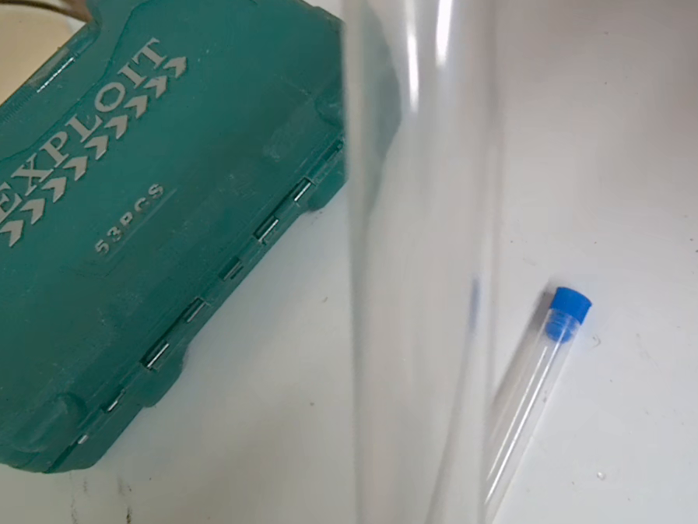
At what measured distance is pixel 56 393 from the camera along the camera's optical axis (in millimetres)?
229

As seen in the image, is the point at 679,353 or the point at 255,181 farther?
the point at 255,181

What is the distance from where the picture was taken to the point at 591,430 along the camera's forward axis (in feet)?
0.67

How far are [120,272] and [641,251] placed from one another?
0.755 feet

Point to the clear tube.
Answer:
[422, 213]

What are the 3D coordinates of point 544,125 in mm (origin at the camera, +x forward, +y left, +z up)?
(263, -103, 67)

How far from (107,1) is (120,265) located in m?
0.16

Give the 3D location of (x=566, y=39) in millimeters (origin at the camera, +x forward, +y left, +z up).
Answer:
(279, -122, 116)

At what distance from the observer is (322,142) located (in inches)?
9.99

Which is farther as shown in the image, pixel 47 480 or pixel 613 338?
pixel 47 480

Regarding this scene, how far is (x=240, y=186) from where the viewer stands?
241mm

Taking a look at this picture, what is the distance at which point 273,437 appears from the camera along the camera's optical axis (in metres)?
0.25

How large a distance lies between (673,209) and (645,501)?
0.12 meters

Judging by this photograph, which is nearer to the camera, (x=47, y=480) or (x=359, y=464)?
(x=359, y=464)

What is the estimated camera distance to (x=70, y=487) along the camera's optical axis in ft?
0.89

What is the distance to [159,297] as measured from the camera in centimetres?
23.8

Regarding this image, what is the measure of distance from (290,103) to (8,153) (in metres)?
0.15

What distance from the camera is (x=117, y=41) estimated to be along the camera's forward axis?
30.0 centimetres
